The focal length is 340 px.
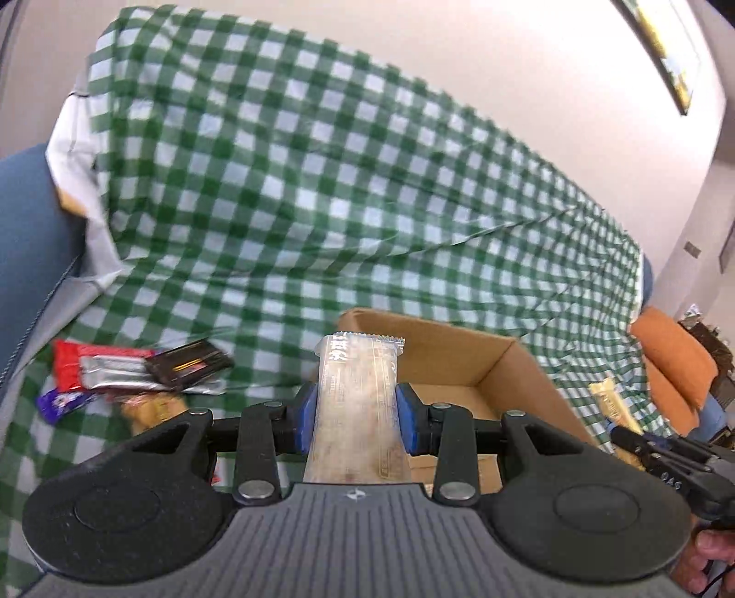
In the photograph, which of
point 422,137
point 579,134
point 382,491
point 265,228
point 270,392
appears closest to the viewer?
point 382,491

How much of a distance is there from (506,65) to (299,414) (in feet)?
2.887

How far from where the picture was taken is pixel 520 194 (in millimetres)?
679

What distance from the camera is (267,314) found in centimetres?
49.2

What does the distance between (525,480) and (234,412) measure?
343mm

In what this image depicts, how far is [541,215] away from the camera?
0.712 meters

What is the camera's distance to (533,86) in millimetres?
654

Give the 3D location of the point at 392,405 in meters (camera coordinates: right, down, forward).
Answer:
(0.014, 0.041, 0.138)

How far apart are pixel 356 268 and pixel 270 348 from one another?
0.231 meters

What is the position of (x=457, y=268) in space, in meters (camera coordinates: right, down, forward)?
(0.204, -0.080, 0.678)

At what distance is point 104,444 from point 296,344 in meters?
0.289

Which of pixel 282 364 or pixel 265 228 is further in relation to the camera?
pixel 265 228

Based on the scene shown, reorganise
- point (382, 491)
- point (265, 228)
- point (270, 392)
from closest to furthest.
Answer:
point (382, 491)
point (270, 392)
point (265, 228)

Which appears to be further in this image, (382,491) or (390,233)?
(390,233)

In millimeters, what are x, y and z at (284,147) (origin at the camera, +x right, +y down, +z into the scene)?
(-116, -251, 487)

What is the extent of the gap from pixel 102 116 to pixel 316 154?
13.57 inches

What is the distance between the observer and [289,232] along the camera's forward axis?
0.520m

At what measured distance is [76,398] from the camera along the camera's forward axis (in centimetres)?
23.3

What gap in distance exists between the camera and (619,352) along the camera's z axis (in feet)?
3.159

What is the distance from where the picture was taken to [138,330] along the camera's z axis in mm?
355

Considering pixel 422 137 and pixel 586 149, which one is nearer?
pixel 422 137

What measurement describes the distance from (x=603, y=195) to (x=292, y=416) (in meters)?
1.255

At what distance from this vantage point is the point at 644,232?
1.113m
